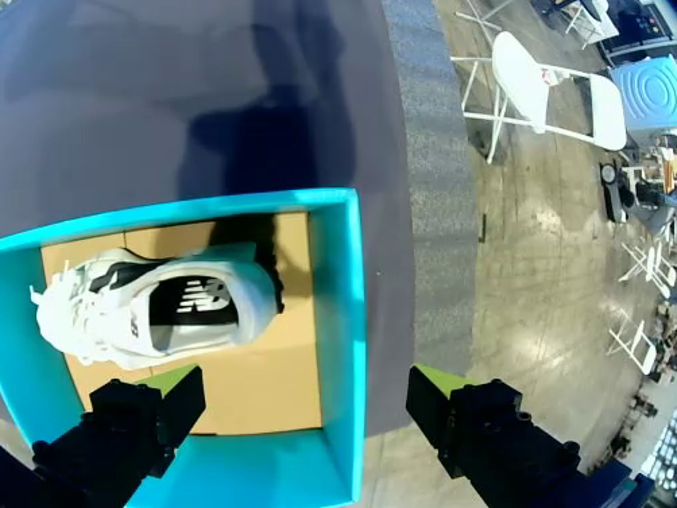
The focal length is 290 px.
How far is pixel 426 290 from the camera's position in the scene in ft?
1.19

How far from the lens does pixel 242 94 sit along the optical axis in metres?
0.27

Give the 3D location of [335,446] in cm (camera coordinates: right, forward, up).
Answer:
(0.2, 26.7, -21.5)

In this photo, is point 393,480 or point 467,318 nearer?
point 467,318

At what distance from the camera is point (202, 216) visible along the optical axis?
16.8 cm

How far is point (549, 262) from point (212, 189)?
6.529ft

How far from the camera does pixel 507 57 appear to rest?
2.491ft

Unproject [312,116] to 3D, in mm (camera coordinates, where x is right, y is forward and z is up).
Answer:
(-27, 297, 156)

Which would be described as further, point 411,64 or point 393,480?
point 393,480

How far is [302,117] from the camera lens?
295 millimetres

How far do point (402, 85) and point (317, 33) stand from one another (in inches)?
5.15

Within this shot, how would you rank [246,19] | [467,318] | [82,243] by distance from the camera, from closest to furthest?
[82,243], [246,19], [467,318]

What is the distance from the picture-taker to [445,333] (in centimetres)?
38.0

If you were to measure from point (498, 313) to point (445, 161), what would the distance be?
138.6cm

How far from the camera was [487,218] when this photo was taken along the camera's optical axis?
1.31m

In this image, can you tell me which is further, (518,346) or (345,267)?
(518,346)

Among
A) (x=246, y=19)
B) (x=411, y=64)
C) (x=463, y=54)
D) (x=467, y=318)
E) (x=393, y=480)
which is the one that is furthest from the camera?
(x=393, y=480)

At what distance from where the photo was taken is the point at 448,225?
0.36 metres

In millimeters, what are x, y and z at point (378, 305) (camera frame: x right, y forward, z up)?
(49, 343, -62)

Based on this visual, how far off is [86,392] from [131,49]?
1.553 ft

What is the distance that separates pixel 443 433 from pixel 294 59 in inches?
14.48

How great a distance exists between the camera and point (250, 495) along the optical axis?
20.9 cm

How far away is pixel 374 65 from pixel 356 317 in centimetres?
31.5
